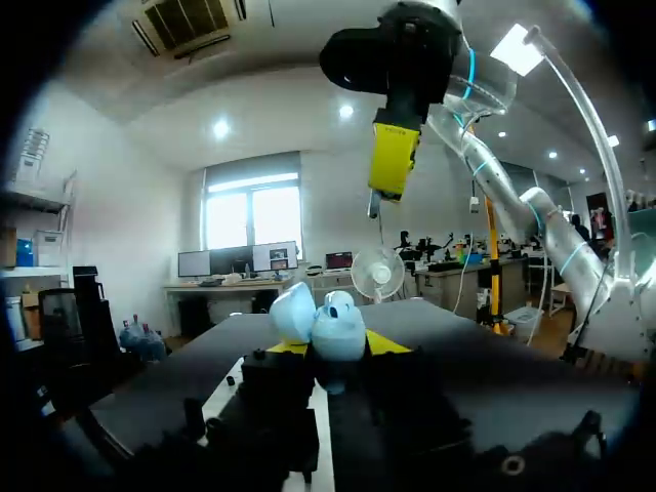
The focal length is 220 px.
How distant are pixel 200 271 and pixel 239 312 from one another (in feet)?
2.459

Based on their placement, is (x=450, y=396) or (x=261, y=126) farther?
(x=261, y=126)

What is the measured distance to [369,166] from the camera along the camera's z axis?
281.6cm

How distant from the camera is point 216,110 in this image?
5.375ft

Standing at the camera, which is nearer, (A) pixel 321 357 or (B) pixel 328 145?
(A) pixel 321 357

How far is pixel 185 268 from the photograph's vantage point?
239.8 centimetres

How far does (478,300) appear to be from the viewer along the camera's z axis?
4.986ft

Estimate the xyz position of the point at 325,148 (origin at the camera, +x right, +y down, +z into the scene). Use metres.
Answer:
(-0.170, -1.447, 2.810)

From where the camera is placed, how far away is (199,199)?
2709mm

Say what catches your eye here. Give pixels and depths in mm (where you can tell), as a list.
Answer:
- earbud [373,207]
- case [332,326]: 94 mm

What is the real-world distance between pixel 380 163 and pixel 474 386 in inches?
10.75

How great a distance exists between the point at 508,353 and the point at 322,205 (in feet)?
8.846

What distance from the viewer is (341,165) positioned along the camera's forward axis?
281.1cm

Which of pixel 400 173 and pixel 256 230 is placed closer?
pixel 400 173

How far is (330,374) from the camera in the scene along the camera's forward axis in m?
0.092

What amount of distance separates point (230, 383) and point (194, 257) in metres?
2.804

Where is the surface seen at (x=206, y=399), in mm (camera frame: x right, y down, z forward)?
(-178, 202, 200)

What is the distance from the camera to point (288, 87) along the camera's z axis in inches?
62.91
